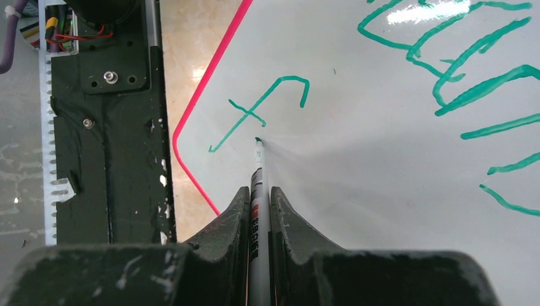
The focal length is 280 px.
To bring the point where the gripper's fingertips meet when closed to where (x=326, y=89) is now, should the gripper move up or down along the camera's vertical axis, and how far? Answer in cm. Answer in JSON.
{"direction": "up", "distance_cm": 5.6}

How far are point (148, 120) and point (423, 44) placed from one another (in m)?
0.262

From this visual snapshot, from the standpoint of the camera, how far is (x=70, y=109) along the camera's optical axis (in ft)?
0.943

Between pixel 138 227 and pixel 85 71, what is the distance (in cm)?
17.4

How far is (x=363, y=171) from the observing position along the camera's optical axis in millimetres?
155

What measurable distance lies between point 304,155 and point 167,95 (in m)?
0.191

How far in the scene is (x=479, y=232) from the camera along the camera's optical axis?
132 mm

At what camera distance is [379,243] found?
0.168 metres

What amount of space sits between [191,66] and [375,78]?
0.223 m

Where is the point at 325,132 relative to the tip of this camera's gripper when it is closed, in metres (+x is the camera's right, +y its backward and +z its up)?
(0.036, -0.011, 0.034)

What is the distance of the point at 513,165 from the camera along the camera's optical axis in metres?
0.113

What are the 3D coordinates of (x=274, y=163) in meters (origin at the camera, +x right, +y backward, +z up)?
(0.003, -0.193, -0.006)

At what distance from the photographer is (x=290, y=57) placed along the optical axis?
155 millimetres

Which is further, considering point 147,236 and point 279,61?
point 147,236

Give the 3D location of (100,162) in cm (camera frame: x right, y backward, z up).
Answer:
(-17.7, -28.3, -0.8)

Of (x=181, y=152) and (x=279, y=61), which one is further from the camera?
(x=181, y=152)

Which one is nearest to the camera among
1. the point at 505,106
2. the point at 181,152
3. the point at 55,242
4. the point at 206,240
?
the point at 206,240

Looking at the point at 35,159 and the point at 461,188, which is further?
the point at 35,159

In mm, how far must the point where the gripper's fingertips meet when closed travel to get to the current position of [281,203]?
40

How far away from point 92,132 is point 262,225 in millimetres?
265

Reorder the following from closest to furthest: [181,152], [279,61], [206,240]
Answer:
[206,240] → [279,61] → [181,152]

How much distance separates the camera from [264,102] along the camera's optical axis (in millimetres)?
179

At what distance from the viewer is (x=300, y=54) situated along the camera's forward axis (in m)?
0.151

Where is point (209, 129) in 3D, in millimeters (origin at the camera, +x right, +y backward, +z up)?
(-49, -222, 20)

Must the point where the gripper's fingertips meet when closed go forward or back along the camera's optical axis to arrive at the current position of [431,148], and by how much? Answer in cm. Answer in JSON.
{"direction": "back", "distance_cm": 2.0}

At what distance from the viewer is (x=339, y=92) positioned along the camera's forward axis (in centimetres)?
14.6
